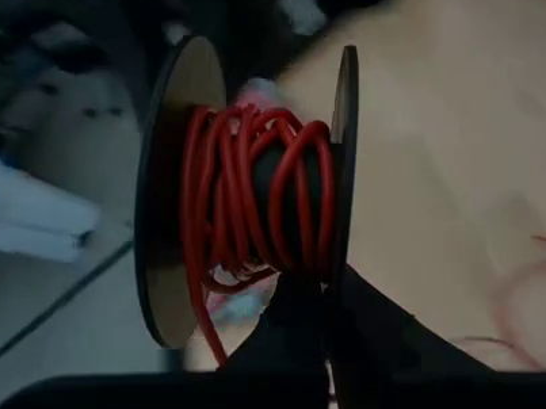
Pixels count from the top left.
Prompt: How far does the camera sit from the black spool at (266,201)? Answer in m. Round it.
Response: Maybe 0.10 m.

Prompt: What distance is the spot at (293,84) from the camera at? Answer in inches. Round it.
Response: Depth: 21 in.

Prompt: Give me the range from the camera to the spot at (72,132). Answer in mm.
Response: Estimated at 3308 mm.

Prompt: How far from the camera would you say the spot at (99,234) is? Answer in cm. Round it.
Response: I'd say 250 cm.

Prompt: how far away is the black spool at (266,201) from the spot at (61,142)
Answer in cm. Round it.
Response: 368 cm

